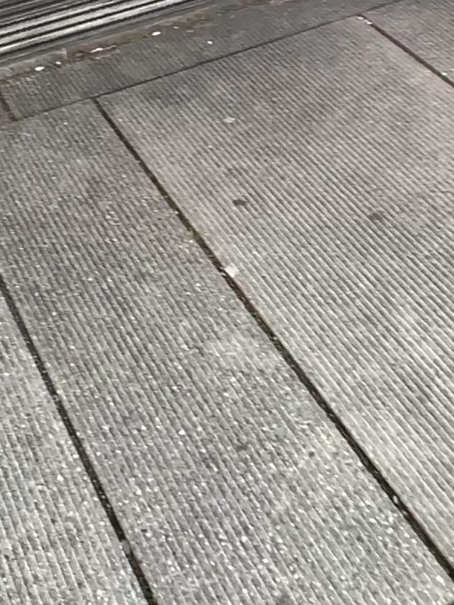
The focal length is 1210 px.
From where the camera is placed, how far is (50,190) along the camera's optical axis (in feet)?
8.77

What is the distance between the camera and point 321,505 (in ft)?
6.16

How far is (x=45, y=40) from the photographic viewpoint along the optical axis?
3060 mm

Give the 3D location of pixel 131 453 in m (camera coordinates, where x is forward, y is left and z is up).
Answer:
(2.01, 0.16, -0.25)

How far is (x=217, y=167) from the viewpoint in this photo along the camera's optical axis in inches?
104

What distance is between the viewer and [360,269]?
2300 mm

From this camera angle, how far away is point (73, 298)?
2.35m

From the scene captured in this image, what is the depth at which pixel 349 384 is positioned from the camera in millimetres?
2067

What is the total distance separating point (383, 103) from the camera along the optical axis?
2.78 metres

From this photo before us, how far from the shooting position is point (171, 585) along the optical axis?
5.89 feet
